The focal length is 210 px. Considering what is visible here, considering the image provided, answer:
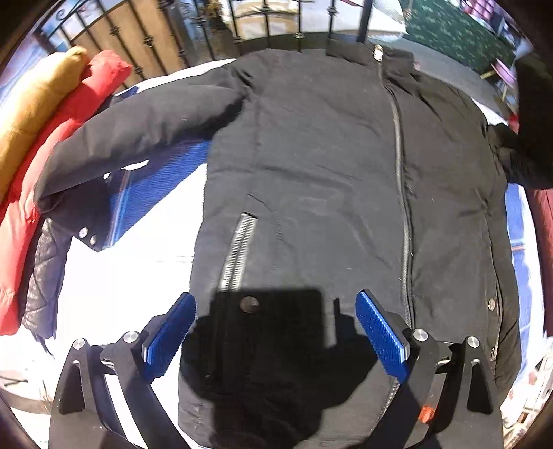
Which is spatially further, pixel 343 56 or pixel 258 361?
pixel 343 56

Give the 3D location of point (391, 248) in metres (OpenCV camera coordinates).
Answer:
(0.111, 0.016, 0.181)

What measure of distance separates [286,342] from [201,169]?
21.5 centimetres

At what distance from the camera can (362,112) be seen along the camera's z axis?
0.21m

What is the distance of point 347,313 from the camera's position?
163mm

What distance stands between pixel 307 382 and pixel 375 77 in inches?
15.39

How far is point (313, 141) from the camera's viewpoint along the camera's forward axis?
0.701 feet

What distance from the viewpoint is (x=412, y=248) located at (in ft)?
0.59

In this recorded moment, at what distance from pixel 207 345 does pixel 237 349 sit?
0.091ft

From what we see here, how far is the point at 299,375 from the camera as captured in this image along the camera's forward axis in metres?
0.15

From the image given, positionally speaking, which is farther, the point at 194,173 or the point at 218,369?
the point at 194,173

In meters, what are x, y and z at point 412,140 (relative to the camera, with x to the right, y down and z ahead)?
(0.166, -0.111, 0.200)

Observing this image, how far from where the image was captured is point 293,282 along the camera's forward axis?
17.4 centimetres

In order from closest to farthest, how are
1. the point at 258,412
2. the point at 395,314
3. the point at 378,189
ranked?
the point at 395,314, the point at 258,412, the point at 378,189

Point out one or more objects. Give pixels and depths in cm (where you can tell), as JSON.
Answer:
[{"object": "black metal railing", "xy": [241, 31]}, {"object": "red jacket", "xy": [58, 137]}, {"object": "dark quilted garment", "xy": [45, 269]}, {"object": "large black zip-up jacket", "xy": [328, 180], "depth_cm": 20.3}]

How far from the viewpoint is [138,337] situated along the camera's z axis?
0.06m

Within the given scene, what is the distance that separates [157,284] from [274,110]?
0.24m

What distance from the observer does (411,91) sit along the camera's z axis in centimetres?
21.8
